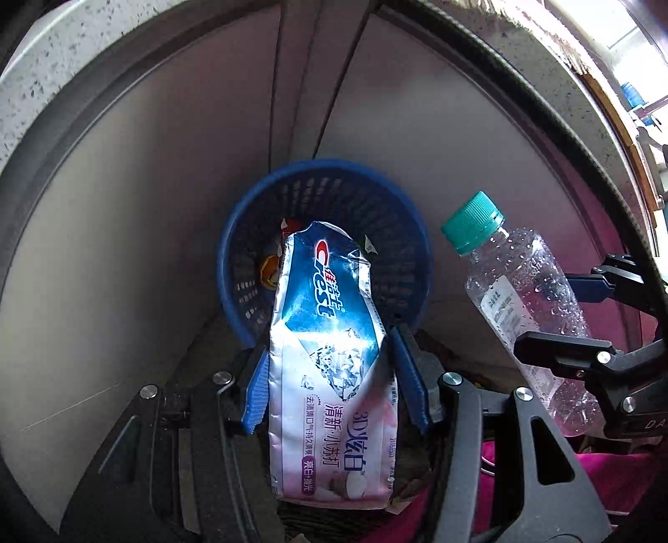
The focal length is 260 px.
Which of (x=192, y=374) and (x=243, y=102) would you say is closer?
(x=243, y=102)

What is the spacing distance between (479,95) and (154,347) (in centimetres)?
54.7

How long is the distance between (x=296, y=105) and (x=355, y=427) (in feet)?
1.110

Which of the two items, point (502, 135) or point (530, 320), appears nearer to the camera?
point (530, 320)

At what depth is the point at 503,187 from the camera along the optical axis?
8.07 inches

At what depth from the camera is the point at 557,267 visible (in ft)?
0.290

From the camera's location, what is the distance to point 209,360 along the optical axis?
2.075ft

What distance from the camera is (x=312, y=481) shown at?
0.243ft

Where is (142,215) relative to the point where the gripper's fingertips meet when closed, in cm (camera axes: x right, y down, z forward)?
(-15.7, -7.5, 3.5)

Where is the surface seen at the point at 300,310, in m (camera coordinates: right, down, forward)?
(-0.014, 0.018, 0.102)

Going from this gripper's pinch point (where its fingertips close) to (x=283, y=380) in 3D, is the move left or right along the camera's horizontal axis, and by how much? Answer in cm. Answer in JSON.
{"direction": "left", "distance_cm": 1.9}

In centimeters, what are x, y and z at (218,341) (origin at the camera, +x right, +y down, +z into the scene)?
(-32.3, 21.0, 64.7)

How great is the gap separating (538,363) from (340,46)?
282 millimetres

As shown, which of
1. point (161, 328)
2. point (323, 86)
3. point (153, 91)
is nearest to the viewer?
point (153, 91)

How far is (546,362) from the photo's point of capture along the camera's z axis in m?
0.081

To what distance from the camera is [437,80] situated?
160 millimetres

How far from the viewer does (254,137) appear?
256 mm

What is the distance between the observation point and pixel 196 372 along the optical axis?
0.620m

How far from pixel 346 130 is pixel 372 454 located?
12.23 inches

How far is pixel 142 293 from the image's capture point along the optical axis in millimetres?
231

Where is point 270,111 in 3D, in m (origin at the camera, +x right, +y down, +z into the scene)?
(-0.071, -0.168, 0.241)

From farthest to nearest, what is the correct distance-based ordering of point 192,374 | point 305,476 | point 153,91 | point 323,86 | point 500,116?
1. point 192,374
2. point 323,86
3. point 500,116
4. point 153,91
5. point 305,476

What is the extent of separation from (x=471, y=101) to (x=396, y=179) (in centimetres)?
15.4

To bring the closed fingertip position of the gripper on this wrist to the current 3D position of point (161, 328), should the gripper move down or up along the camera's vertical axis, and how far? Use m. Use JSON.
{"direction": "down", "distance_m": 0.069}

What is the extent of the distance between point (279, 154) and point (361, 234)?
0.185m

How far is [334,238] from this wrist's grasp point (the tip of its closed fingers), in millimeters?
49

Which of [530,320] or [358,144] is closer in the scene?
[530,320]
